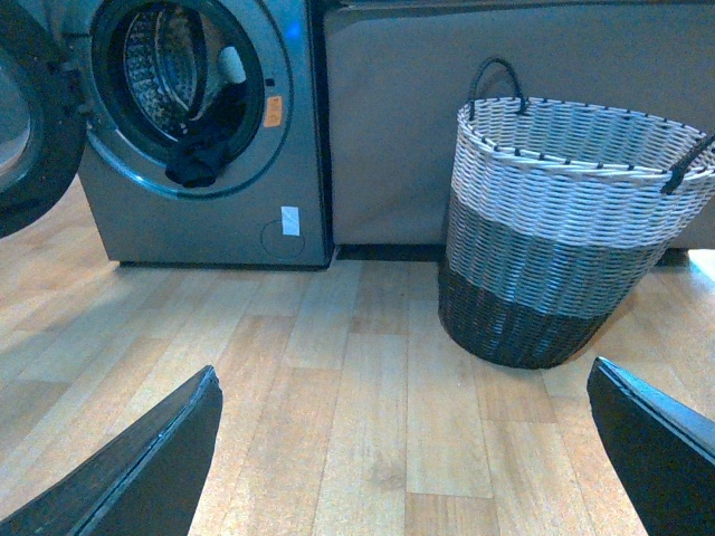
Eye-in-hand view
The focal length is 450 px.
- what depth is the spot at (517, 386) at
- about 834 mm
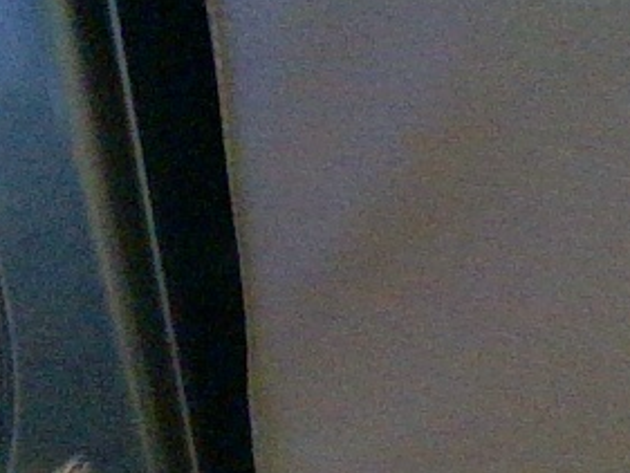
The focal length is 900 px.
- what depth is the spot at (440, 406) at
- about 329 mm
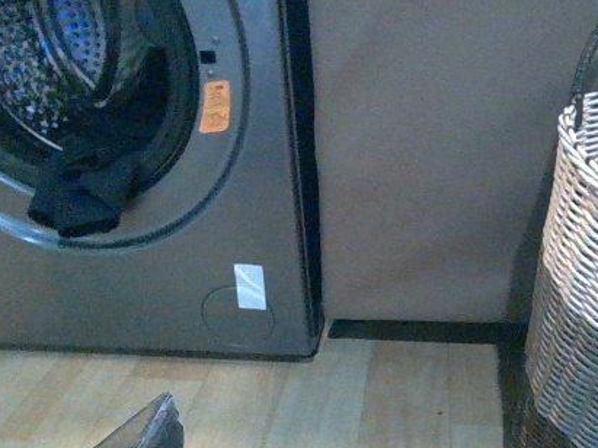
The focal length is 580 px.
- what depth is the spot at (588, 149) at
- about 638 mm
